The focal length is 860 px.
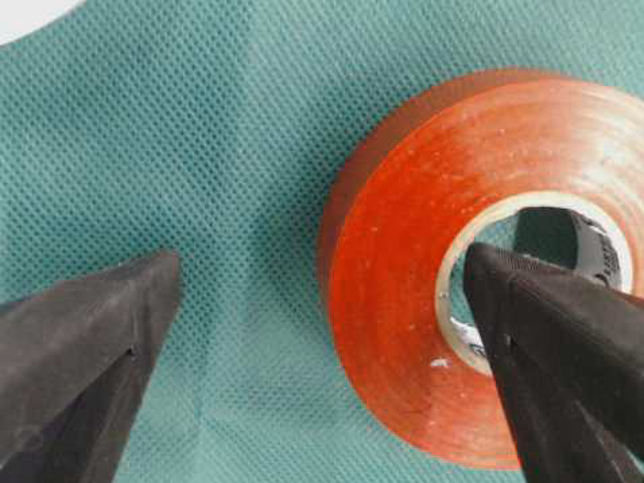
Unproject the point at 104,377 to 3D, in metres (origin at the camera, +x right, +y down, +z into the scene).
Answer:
(-0.035, 0.022, 0.138)

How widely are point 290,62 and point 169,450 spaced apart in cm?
8.2

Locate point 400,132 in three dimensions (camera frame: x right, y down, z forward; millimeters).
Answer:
(14, -19, 148)

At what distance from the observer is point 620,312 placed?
11.9 cm

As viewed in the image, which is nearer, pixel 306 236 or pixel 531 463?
pixel 531 463

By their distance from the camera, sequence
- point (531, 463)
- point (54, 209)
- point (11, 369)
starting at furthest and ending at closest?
1. point (54, 209)
2. point (531, 463)
3. point (11, 369)

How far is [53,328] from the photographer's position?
11.2cm

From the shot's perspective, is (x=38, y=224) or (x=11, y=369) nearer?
(x=11, y=369)

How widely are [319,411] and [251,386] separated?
1.5 cm

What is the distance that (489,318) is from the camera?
15.2 centimetres

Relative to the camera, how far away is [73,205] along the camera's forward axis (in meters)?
0.16

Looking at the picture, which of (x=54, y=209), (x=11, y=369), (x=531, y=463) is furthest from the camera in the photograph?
(x=54, y=209)

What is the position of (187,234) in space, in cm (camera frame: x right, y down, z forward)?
(-2.5, -0.1, 16.2)

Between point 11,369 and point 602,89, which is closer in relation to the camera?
point 11,369

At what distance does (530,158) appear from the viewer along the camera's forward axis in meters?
0.15

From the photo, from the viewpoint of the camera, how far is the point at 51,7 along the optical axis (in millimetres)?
128

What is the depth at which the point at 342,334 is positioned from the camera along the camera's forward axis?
15.1 centimetres

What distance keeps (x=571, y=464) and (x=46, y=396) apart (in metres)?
0.08

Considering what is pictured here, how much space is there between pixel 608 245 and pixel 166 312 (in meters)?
0.08

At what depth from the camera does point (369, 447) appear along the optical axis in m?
0.18

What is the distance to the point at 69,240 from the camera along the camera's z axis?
0.16 metres

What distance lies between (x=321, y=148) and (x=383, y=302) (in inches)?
1.27

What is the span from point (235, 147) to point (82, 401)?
5.4 centimetres
